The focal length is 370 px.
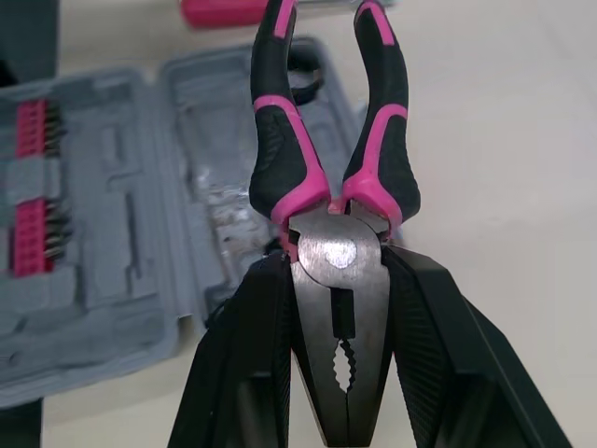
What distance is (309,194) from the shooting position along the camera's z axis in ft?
0.303

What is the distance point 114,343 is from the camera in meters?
0.199

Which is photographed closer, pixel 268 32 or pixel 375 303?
pixel 375 303

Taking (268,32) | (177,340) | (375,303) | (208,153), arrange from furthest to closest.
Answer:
(208,153)
(177,340)
(268,32)
(375,303)

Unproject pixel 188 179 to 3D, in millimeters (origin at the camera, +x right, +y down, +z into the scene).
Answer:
(-77, -31, 249)

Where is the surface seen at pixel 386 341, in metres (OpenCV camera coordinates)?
(0.018, 0.025, 0.079)

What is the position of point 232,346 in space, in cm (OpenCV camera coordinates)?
(-1.2, 2.1, 6.2)

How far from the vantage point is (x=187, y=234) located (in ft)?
0.753

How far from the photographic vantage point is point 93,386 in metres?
0.203

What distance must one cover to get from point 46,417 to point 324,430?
0.645 ft

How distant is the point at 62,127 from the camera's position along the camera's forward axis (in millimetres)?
257

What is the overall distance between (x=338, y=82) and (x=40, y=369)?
0.875 ft

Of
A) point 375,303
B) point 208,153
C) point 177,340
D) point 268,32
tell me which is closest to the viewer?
point 375,303

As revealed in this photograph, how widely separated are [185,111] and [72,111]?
80mm

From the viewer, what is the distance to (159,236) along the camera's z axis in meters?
0.224

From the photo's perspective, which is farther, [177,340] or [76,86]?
[76,86]

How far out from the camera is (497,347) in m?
0.061

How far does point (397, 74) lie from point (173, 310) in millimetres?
167

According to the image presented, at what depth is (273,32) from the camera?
110 millimetres

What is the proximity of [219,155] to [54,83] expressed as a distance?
128 millimetres

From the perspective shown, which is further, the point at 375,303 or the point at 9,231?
the point at 9,231

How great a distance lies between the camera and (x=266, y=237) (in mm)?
237

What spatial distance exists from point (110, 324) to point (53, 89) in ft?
0.577
